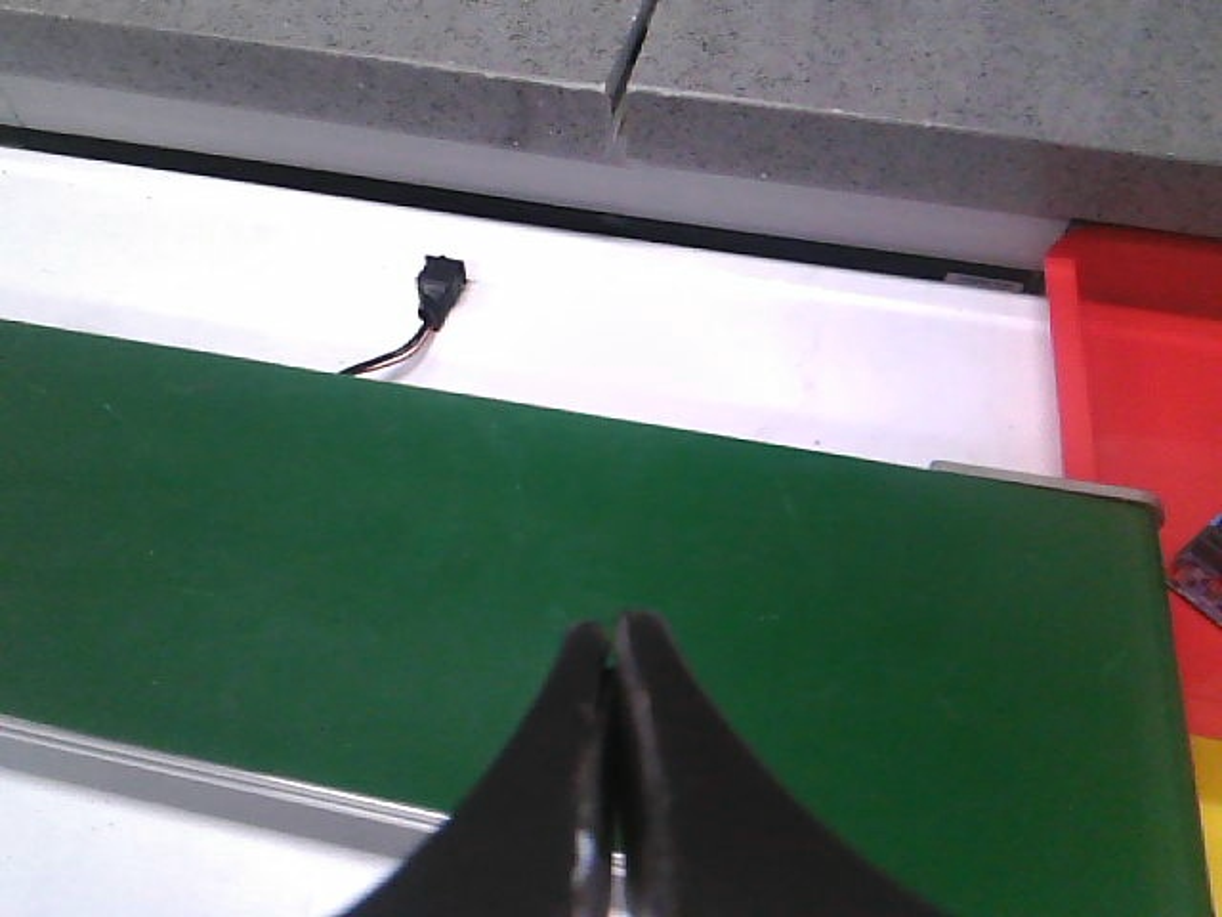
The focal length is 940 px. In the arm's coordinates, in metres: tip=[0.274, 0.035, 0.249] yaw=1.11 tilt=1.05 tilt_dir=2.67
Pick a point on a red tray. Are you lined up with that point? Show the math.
Red tray: at (1135, 295)
Spot straight below the gripper: below the image
Offset right in the image ≈ 0.257 m
Offset up in the image ≈ 0.299 m
Image right, in the arm's axes = (cos(yaw), sin(yaw)) = (cos(1.11), sin(1.11)) = (0.445, 0.896)
Image up, in the arm's axes = (-sin(yaw), cos(yaw)) = (-0.896, 0.445)
Move = offset right × image right + offset up × image up = 0.257 × (0.445, 0.896) + 0.299 × (-0.896, 0.445) = (-0.154, 0.363) m
Goal = tip + move = (0.274, 0.035) + (-0.154, 0.363) = (0.120, 0.398) m
Length of the move = √((-0.154)² + 0.363²) = 0.394 m
Lined up (within 0.02 m)? 0.394 ≥ 0.02, so no
